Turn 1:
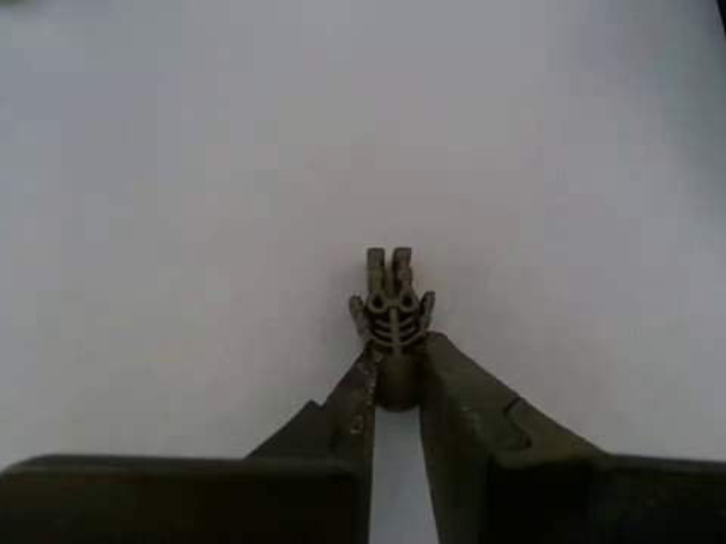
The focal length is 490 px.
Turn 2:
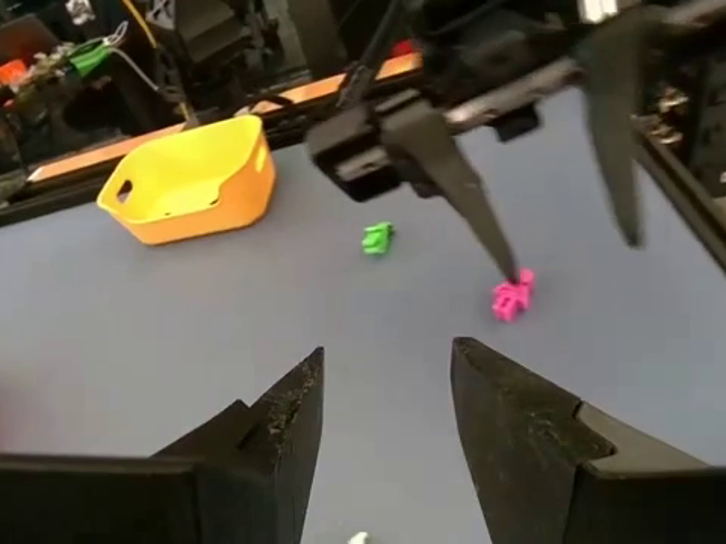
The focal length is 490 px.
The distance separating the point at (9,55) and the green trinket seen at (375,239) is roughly two hundred twenty-six centimetres.
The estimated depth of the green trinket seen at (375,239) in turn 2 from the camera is thirty-five centimetres.
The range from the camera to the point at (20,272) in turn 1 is eleven centimetres.
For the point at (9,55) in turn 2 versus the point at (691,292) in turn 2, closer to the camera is the point at (691,292) in turn 2.
